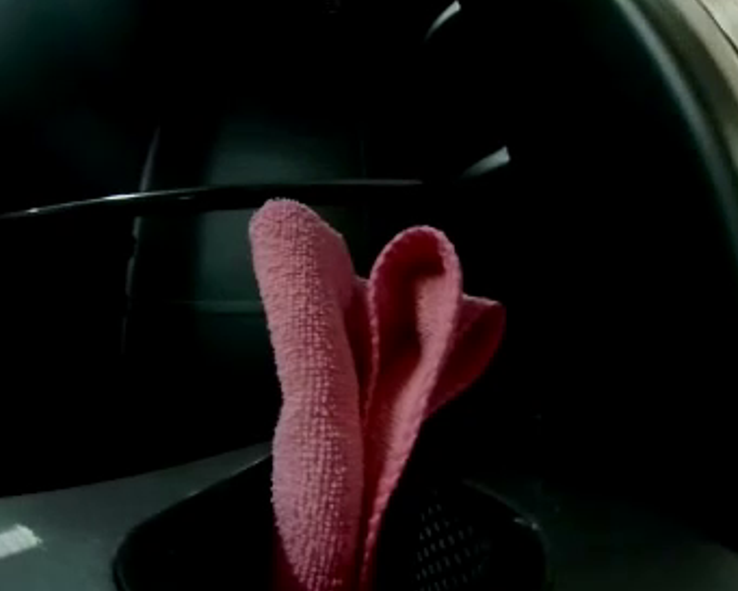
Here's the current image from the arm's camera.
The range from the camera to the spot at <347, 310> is 9.0cm.
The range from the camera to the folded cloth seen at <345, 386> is 7.4cm.
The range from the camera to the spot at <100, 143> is 28.7cm.
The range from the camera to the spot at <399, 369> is 8.8cm.
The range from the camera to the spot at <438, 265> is 9.0cm.
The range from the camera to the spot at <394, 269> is 9.3cm.
